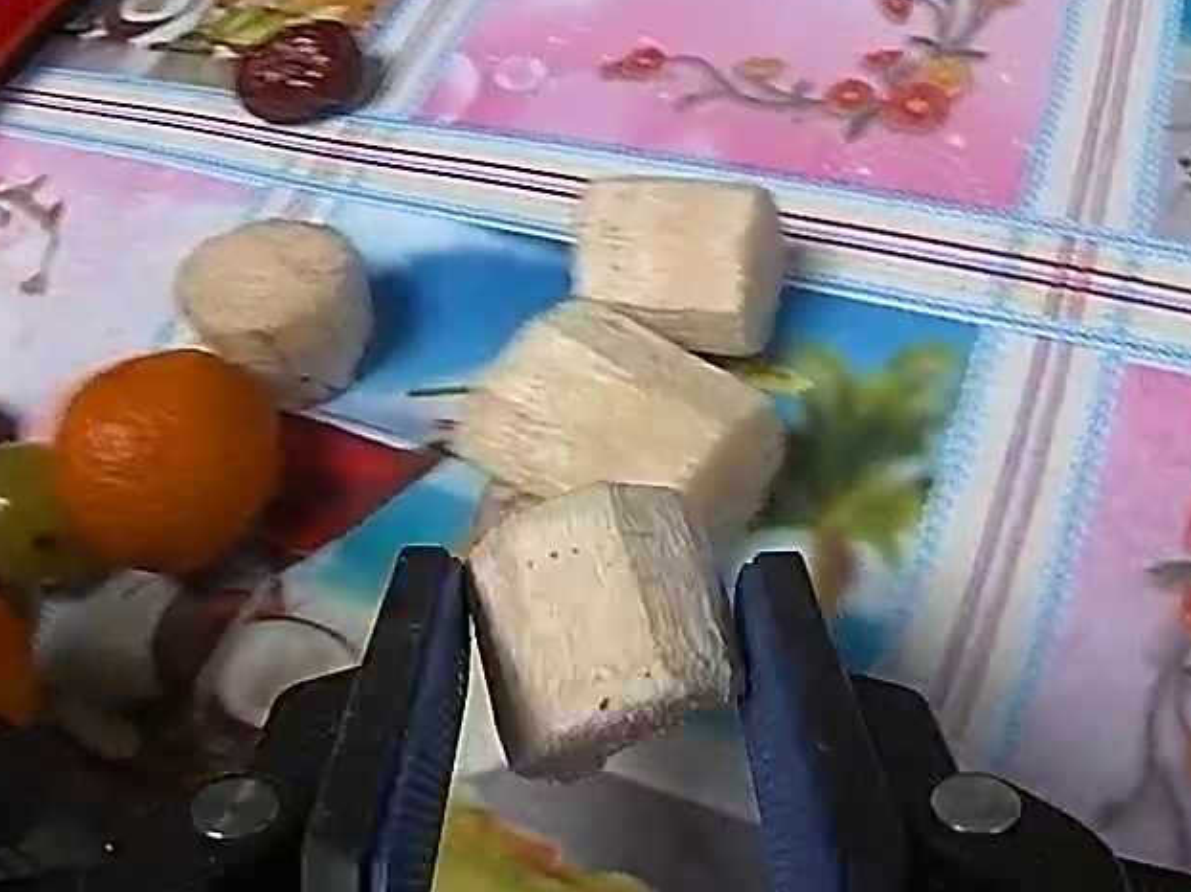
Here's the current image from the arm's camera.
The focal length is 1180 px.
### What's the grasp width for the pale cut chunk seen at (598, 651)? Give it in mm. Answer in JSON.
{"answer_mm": 24}

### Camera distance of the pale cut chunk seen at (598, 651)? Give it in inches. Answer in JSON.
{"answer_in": 4}

